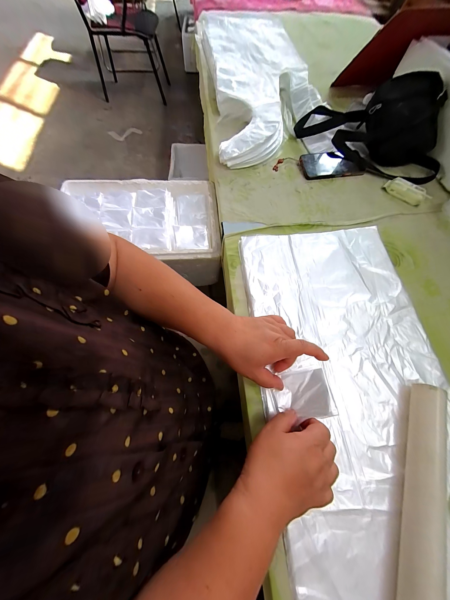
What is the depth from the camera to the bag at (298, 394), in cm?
31.7
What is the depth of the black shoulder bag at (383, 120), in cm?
53.8
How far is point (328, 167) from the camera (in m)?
0.547
